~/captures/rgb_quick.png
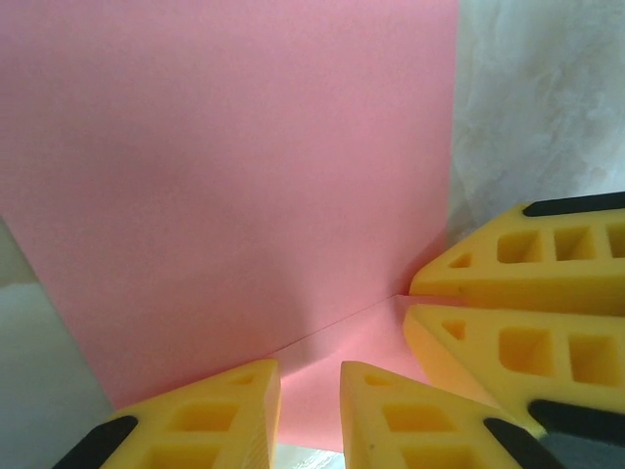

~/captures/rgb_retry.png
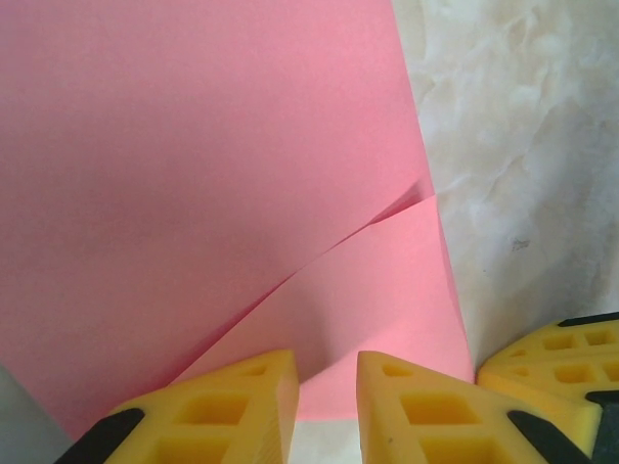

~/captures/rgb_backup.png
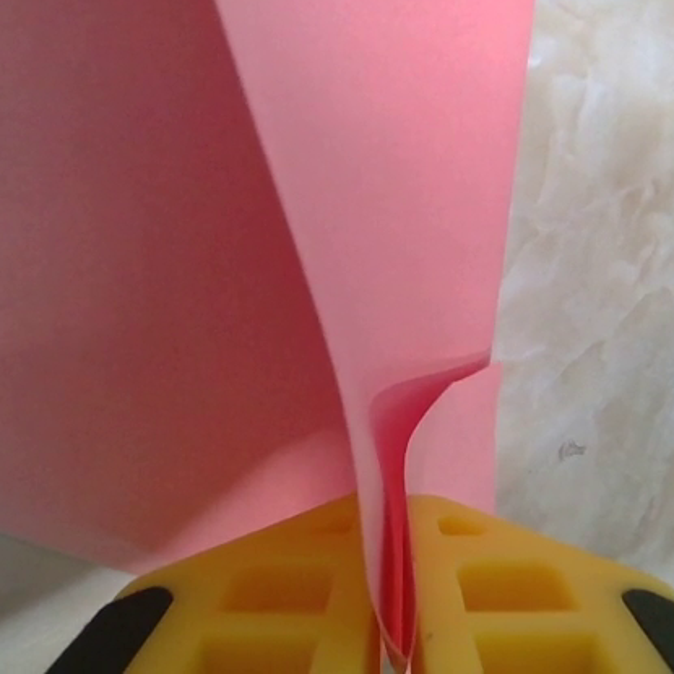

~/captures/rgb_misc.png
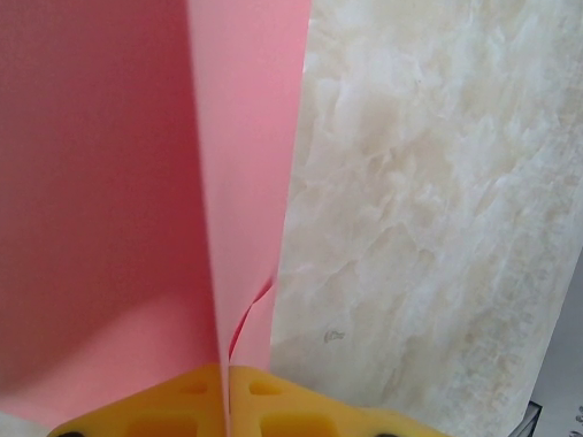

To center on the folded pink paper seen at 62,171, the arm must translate left.
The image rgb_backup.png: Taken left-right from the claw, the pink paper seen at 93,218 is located 1.4 in to the left.
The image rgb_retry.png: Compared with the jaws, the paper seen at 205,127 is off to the left.
